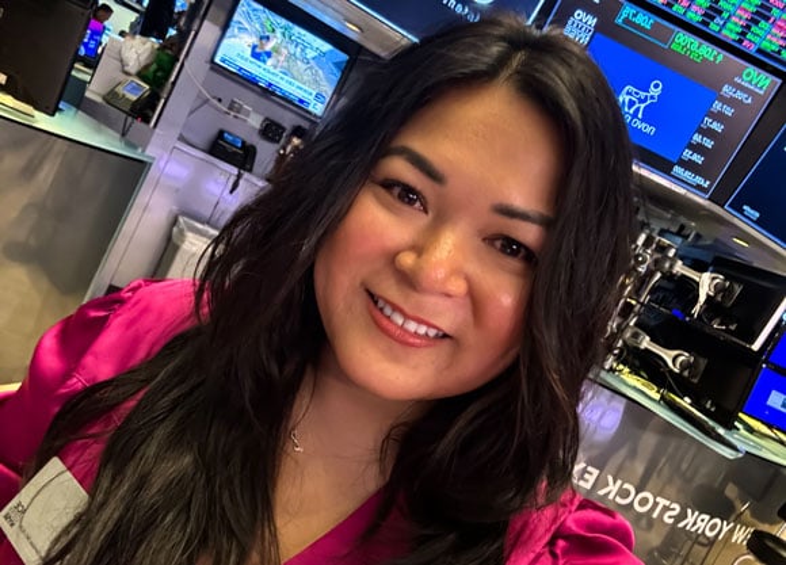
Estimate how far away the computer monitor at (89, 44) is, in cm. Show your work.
Opposite edges: (101, 22), (84, 64)
True span ≈ 32.4 cm
Span in pixels = √((101 − 84)² + (64 − 22)²) = 45 px
Focal length ≈ 610 px
Distance from the camera = focal length × true span / span in pixels = 610 × 32.4 / 45 = 439.2 cm
